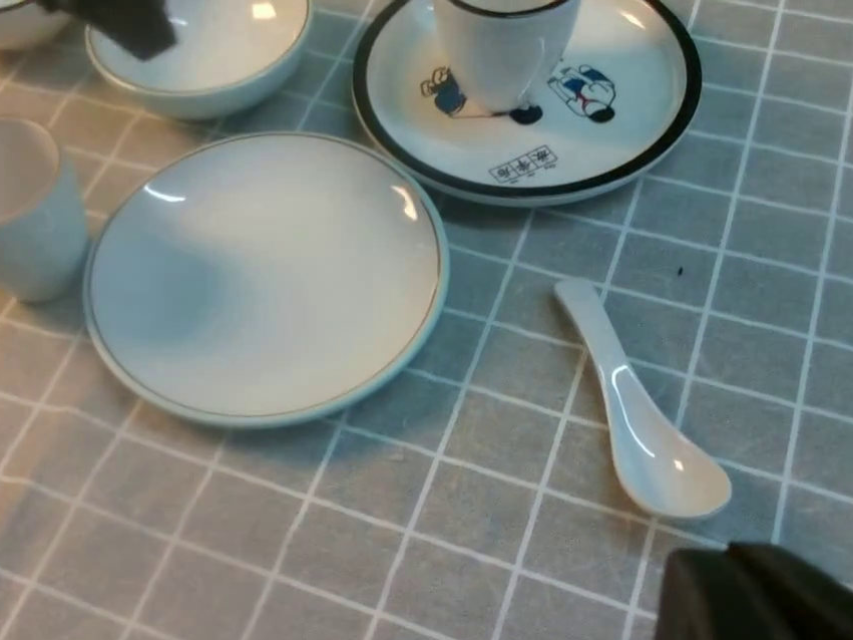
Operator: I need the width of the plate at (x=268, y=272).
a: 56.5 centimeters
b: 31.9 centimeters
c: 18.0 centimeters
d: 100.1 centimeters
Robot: c
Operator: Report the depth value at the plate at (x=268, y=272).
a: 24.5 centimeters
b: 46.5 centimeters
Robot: b
